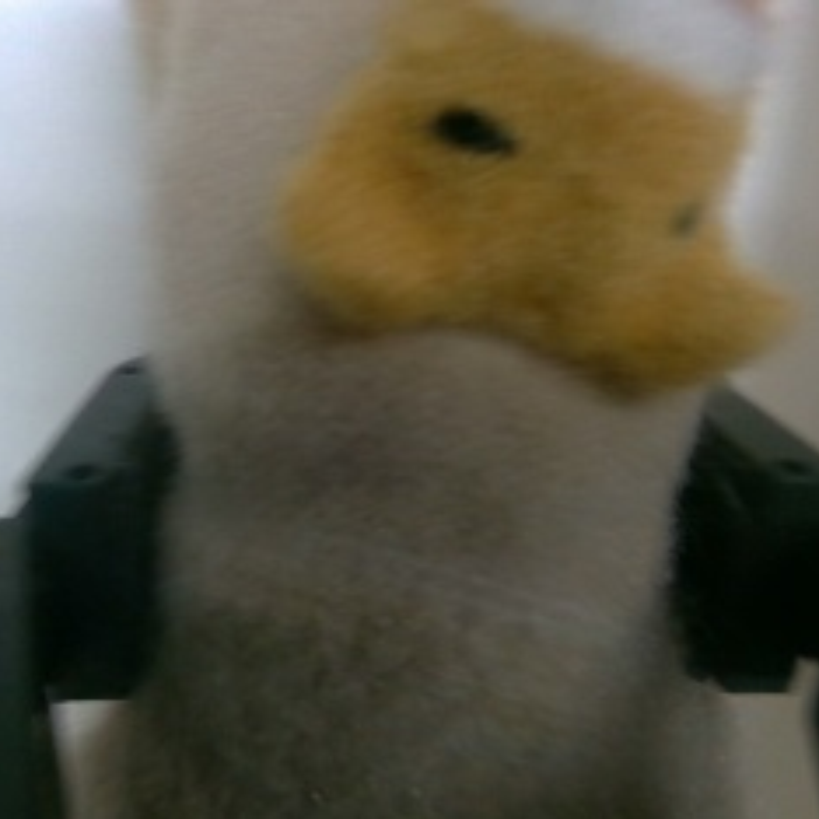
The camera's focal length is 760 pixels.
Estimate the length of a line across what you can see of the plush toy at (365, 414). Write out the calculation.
Physical size: about 5.5 cm
Edge pixels: (162, 395), (688, 446)
Size in the image = sqrt((688 - 162)^2 + (446 - 395)^2) = 528 px
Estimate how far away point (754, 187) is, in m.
0.141
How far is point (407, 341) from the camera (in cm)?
7.2
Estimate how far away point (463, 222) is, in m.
0.069
